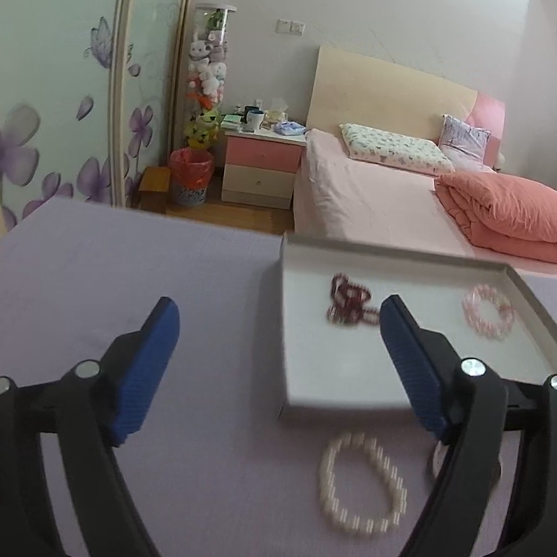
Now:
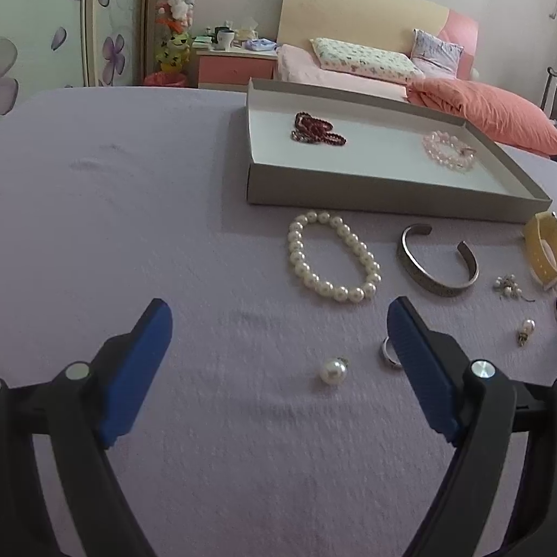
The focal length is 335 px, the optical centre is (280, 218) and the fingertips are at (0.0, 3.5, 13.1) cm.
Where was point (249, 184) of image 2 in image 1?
[281, 417]
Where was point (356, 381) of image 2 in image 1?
out of view
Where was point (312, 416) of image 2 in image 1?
out of view
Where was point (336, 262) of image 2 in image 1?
[364, 492]
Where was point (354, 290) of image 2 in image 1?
[378, 525]
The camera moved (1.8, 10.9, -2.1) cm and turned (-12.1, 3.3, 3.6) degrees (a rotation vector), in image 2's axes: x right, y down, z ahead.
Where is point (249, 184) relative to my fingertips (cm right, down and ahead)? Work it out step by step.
Same point in image 1: (281, 417)
Lens distortion: too large to triangulate
Estimated depth: about 23.6 cm
Right of the camera = (x - centre x) * depth / focal length = (249 - 280) * 23.6 / 335 = -2.2 cm
Down from the camera = (y - centre y) * depth / focal length = (184 - 218) * 23.6 / 335 = -2.4 cm
Offset = (right, down, depth) - fingertips = (-2.2, -2.4, 23.6) - (0.0, 3.5, 13.1) = (-2.2, -5.9, 10.5) cm
Between the fingers? no
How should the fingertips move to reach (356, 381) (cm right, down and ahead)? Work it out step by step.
Same point in image 1: out of view, so can't triangulate
Estimated depth: about 15.3 cm
Right of the camera: about 3.9 cm
Down from the camera: about 8.3 cm
Offset = (right, down, depth) - fingertips = (3.9, 8.3, 15.3) - (0.0, 3.5, 13.1) = (3.9, 4.8, 2.2) cm
Between the fingers? no
